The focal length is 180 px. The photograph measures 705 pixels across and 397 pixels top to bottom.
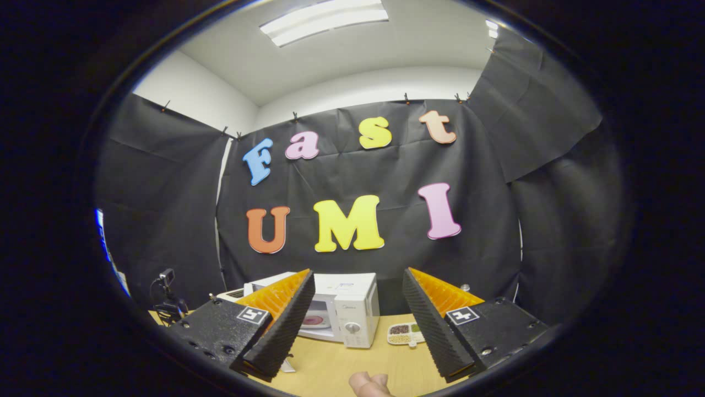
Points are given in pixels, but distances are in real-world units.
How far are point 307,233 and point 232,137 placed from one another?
1104 millimetres

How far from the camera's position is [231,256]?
0.845 meters

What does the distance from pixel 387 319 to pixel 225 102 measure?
2771mm

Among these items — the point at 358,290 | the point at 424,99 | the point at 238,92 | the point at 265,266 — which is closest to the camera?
the point at 358,290

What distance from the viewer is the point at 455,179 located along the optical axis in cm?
78.8

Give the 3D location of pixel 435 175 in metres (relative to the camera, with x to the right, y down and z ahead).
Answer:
(0.423, -0.155, 0.839)

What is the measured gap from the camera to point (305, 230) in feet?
2.992

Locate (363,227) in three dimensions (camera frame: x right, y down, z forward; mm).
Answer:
(46, 145, 864)

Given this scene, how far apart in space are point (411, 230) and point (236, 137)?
5.394 ft

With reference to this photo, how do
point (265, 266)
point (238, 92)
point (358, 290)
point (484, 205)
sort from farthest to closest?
point (238, 92) > point (265, 266) > point (484, 205) > point (358, 290)

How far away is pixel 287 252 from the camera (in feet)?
2.896

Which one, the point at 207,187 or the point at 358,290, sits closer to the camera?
the point at 358,290

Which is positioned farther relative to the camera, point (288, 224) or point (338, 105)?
point (338, 105)

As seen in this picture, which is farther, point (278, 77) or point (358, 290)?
point (278, 77)

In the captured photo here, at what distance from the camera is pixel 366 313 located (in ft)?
1.253

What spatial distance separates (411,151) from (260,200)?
935 millimetres

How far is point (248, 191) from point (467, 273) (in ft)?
4.408

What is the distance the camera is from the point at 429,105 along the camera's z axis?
950 millimetres

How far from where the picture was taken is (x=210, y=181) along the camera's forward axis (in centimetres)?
89.9

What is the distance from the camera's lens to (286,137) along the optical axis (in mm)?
1092

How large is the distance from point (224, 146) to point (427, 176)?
4.485 ft

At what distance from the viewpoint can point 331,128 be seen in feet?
3.480

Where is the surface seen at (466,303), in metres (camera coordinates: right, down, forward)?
(0.070, 0.072, 0.075)
